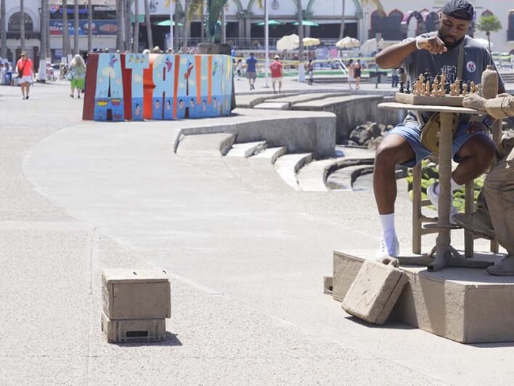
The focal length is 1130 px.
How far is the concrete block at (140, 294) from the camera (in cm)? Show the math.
Opposite edges: (101, 294), (171, 294)
Physical size: about 37.0 cm
Apparent size = 171 - 101 = 70 px
Distance from the camera = focal length * physical size / apparent size = 1130 * 37.0 / 70 = 597.3 cm
